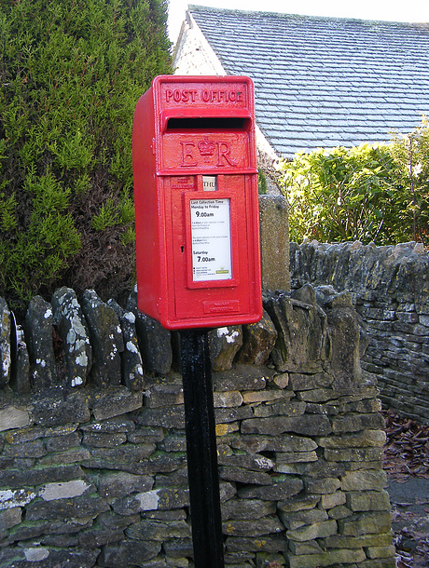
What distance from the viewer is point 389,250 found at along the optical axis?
5884 mm

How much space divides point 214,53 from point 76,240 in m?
10.3

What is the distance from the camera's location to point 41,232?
2892 millimetres

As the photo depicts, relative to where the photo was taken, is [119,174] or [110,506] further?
[119,174]

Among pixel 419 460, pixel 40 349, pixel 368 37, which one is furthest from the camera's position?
pixel 368 37

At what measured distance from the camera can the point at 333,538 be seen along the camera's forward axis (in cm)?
296

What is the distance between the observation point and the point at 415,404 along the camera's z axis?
5.46 metres

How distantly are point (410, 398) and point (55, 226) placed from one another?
4.20 meters

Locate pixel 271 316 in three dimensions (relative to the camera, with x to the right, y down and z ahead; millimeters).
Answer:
(327, 184, 3017)

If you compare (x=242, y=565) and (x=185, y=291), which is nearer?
(x=185, y=291)

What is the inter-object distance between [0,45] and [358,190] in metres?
5.67

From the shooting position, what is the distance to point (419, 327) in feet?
17.5

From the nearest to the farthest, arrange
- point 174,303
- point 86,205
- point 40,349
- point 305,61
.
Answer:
point 174,303, point 40,349, point 86,205, point 305,61

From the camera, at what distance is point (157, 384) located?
2782 millimetres

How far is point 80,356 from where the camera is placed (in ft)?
8.62

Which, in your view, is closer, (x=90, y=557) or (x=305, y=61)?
(x=90, y=557)

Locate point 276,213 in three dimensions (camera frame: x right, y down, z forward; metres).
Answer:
(0.41, -0.46, 3.49)

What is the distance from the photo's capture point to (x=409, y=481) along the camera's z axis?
4346 mm

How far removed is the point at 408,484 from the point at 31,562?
3016mm

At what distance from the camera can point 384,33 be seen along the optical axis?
15603 mm

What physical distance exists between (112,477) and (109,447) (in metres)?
0.15

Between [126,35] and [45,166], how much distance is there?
3.26ft

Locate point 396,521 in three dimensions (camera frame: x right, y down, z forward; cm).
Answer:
(126, 165, 366)
